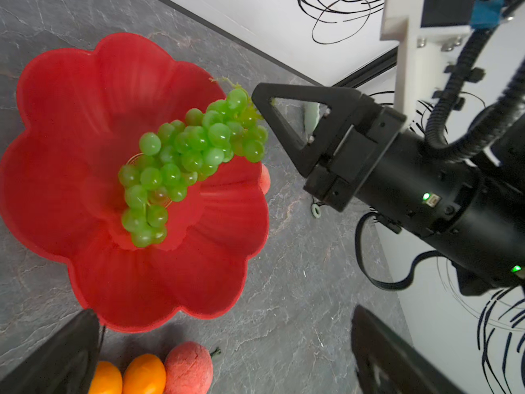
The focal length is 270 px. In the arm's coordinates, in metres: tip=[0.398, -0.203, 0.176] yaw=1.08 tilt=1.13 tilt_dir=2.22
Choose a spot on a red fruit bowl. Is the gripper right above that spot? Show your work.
Red fruit bowl: at (101, 96)
Where the gripper would land: (79, 320)
Error right in the picture ≈ -0.030 m, ignoring height (the point only appears right of the landing spot because of the viewpoint)
Error up in the picture ≈ 0.172 m
Picture right, in the arm's axes = (cos(yaw), sin(yaw)) = (cos(1.08), sin(1.08)) = (0.471, 0.882)
Picture up, in the arm's axes = (-sin(yaw), cos(yaw)) = (-0.882, 0.471)
Move = error right × picture right + error up × picture up = -0.030 × (0.471, 0.882) + 0.172 × (-0.882, 0.471) = (-0.166, 0.055) m
New position = tip + move = (0.398, -0.203) + (-0.166, 0.055) = (0.232, -0.148) m
Length of the move = √((-0.166)² + 0.055²) = 0.175 m
Lined up (within 0.02 m)? 0.175 ≥ 0.02, so no
